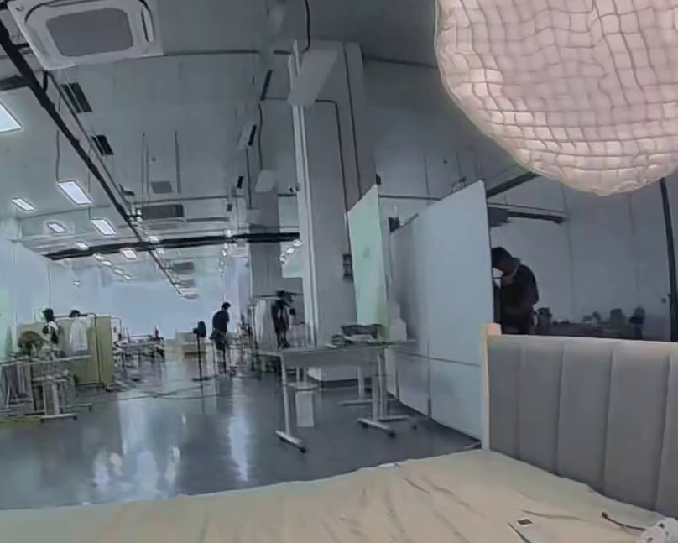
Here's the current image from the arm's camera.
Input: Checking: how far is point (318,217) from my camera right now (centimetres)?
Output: ~654.9 cm.
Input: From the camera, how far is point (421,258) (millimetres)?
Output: ~4115 mm.
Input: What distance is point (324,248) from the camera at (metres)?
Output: ~6.494 m.
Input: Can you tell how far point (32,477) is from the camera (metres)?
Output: ~2.752 m.
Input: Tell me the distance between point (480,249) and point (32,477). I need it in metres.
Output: ~3.567 m.
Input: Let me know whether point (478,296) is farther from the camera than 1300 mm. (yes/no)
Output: Yes.
